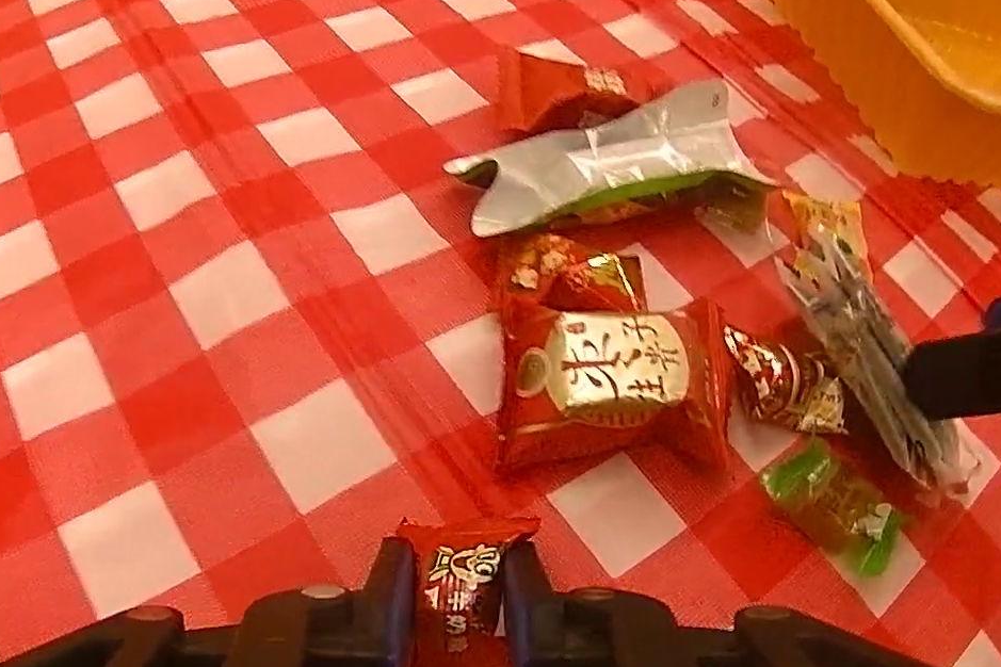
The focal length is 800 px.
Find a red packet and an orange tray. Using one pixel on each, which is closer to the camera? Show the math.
Red packet: pixel (592, 379), depth ≈ 19.1 cm
Orange tray: pixel (971, 58), depth ≈ 40.0 cm
Depths: 19.1 < 40.0
Closer to the camera: red packet
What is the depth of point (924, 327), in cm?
25.5
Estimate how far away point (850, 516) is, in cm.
19.2
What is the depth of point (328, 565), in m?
0.183
